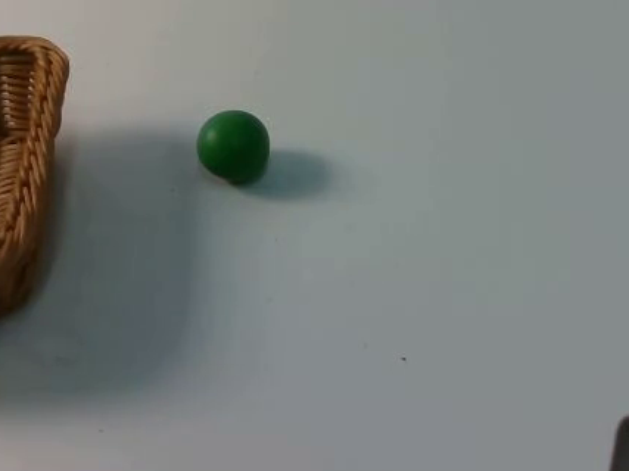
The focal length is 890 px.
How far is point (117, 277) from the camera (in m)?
0.52
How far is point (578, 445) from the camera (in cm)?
42.4
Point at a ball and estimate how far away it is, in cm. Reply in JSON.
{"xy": [232, 144], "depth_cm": 53.3}
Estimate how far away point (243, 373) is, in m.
0.47
